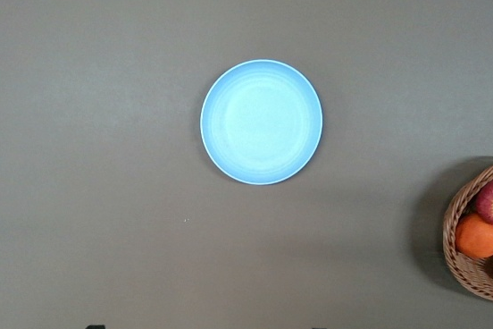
point-to-point distance the oval basket at x=474, y=274–the blue plate at x=262, y=113 (mm): 464
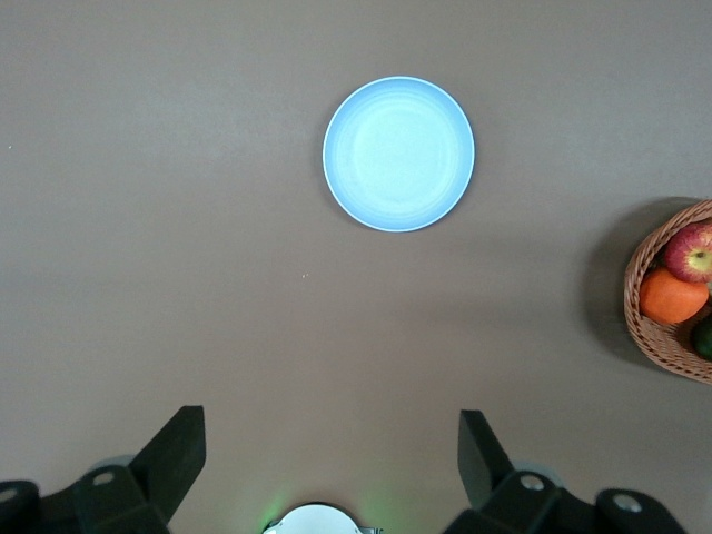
point-to-point distance the blue plate at x=398, y=141–the oval basket at x=663, y=344 (mm): 466
